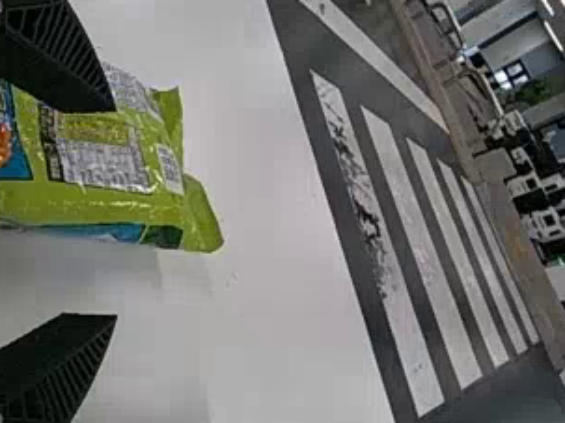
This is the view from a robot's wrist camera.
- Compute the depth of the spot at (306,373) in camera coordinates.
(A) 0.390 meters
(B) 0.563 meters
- A
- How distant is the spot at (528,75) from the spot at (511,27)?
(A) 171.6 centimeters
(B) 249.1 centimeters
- A
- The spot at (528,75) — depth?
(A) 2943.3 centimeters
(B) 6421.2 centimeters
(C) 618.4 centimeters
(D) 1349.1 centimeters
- D
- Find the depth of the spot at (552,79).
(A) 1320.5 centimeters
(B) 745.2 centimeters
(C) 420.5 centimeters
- A
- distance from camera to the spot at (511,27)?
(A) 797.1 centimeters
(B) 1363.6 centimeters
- B
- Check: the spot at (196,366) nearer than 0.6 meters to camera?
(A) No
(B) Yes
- B
